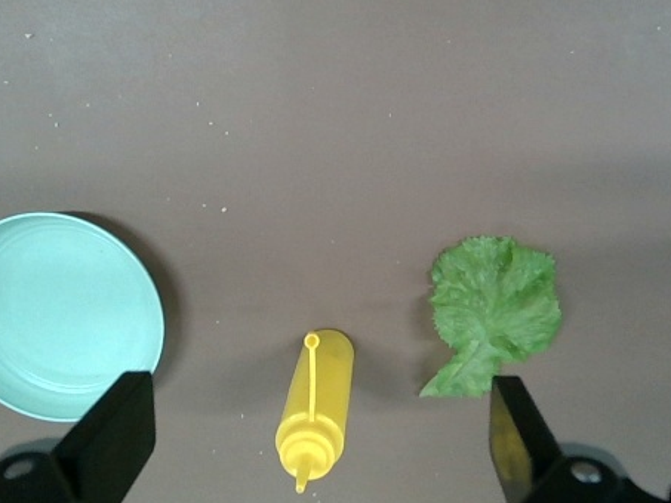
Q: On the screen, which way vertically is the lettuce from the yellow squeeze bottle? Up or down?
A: Up
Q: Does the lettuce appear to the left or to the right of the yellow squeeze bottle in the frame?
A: Right
